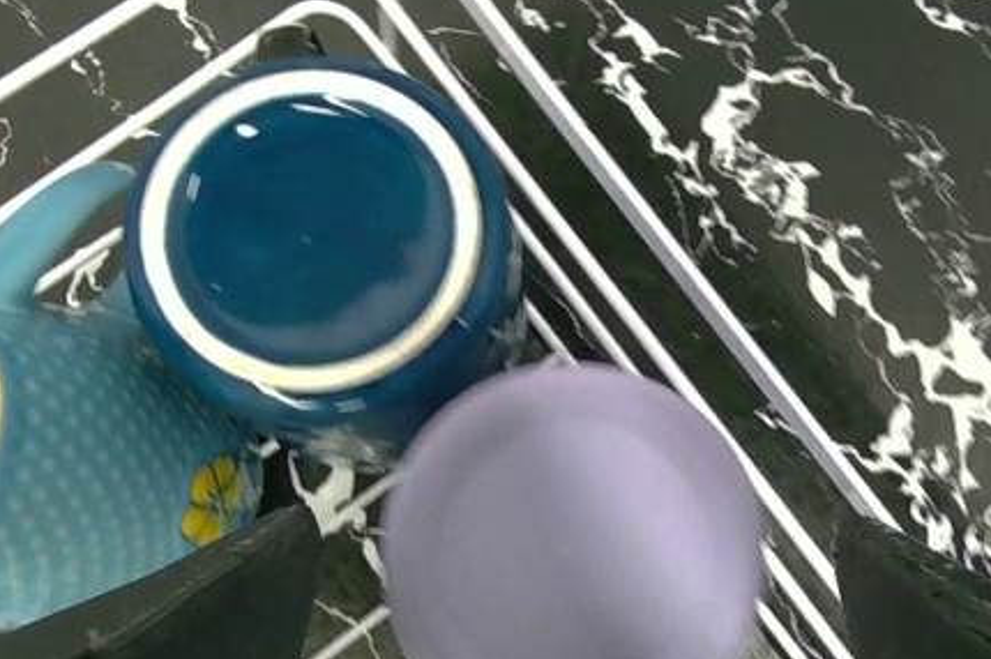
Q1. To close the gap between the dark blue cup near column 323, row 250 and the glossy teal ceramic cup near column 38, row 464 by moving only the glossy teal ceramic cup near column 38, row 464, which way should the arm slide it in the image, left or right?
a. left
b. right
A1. b.

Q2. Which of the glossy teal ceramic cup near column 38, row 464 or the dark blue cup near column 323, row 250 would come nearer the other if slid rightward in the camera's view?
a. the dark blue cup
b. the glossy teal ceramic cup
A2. b.

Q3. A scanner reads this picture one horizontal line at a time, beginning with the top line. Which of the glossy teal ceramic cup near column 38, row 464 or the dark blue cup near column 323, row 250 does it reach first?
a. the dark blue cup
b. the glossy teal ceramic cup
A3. a.

